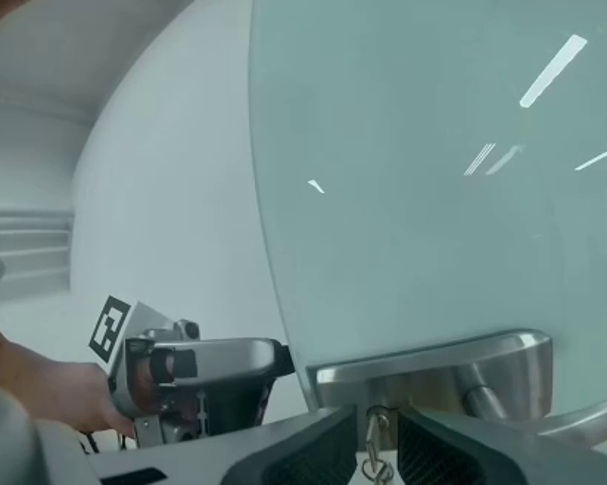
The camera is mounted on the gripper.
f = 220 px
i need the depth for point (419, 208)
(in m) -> 0.130 meters
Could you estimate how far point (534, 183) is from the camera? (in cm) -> 9.9 centimeters
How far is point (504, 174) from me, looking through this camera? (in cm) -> 10.9 centimeters
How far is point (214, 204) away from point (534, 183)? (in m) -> 0.321 meters
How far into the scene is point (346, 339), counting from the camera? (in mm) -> 135 millimeters
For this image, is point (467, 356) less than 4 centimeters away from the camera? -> no
